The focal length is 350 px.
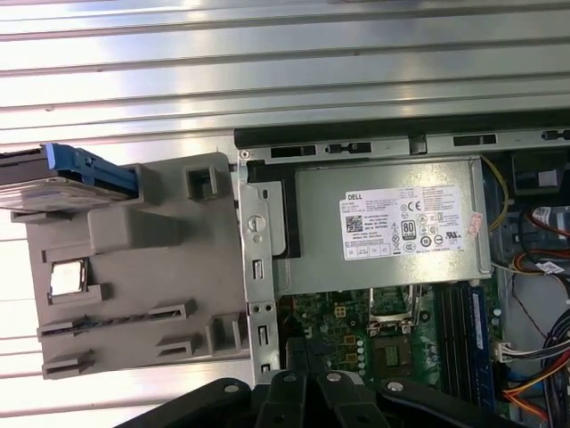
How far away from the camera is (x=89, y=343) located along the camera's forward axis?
1.186ft

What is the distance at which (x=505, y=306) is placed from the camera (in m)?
0.370

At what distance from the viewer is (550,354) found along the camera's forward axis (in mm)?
311

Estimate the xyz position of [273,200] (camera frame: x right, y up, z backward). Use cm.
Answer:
(-0.6, 1.1, -20.8)

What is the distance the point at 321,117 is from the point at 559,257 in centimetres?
26.3

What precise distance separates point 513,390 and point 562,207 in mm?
175

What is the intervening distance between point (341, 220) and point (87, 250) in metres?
0.273

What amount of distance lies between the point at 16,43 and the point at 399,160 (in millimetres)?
426

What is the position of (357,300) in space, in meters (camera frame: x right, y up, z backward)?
(0.075, -0.083, -0.358)

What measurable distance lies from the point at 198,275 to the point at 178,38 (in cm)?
25.9

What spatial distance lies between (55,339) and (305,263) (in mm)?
301

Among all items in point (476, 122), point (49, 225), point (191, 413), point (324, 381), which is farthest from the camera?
point (49, 225)

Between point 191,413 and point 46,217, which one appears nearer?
point 191,413

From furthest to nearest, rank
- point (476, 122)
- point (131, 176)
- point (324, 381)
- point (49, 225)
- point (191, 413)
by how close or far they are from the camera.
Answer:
1. point (49, 225)
2. point (131, 176)
3. point (476, 122)
4. point (324, 381)
5. point (191, 413)

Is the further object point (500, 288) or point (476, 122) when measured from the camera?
point (500, 288)

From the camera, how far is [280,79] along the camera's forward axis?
0.385m

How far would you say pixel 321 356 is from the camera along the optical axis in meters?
0.138

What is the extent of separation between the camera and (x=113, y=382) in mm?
366

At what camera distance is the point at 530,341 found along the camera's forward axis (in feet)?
1.203

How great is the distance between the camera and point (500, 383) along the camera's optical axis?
339 mm

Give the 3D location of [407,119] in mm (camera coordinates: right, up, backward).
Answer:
(75, 61, -213)

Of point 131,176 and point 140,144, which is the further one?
point 140,144

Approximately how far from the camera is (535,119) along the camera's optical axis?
0.215 m
